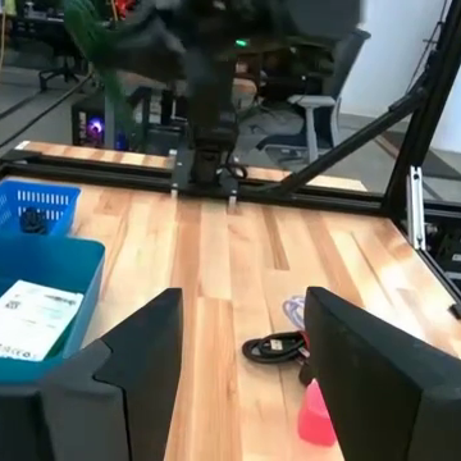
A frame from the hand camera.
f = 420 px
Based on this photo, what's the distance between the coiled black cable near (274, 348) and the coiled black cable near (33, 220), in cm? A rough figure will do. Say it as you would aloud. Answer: Thirty-nine centimetres
